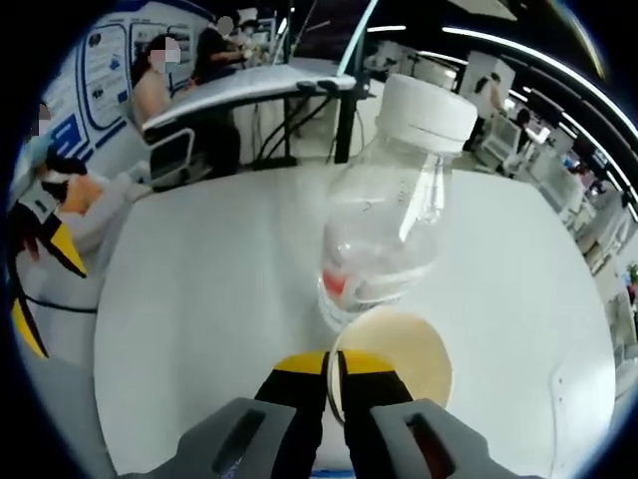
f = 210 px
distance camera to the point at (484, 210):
12.4 inches.
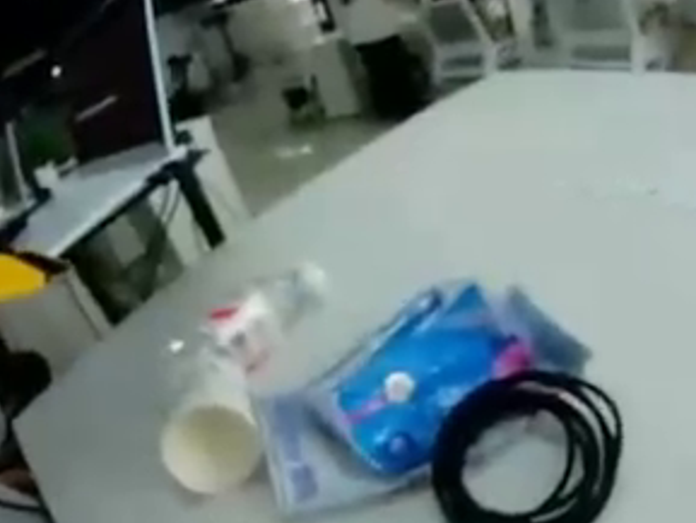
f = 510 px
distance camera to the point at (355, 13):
124.3 inches.
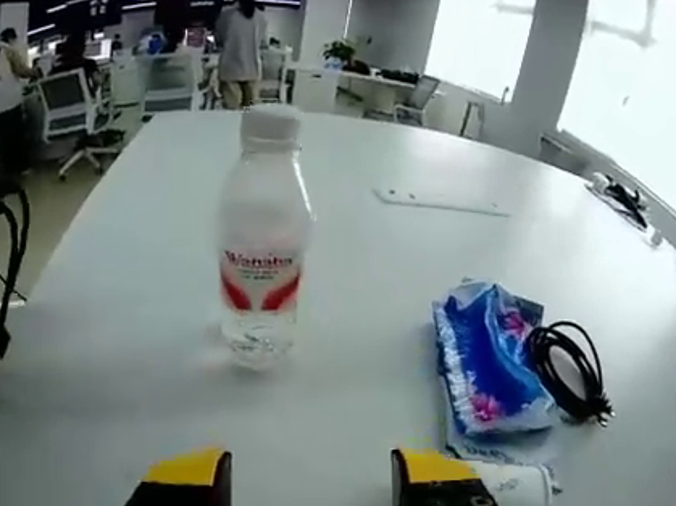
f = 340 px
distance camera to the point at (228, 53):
89.7 inches.
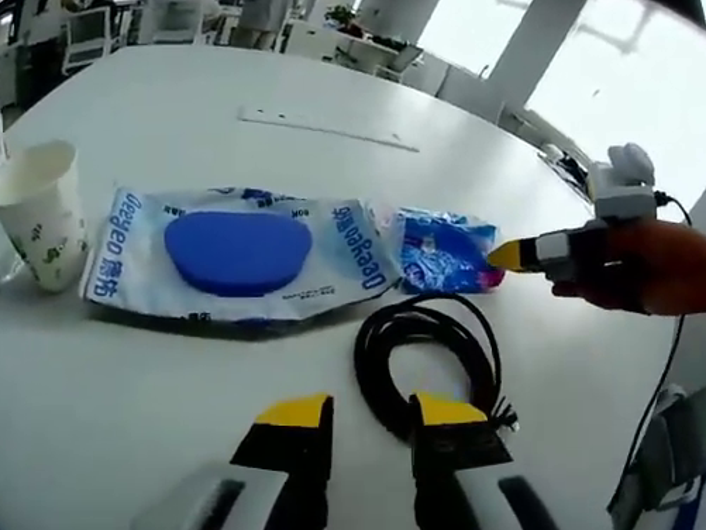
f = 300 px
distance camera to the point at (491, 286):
10.7 inches.
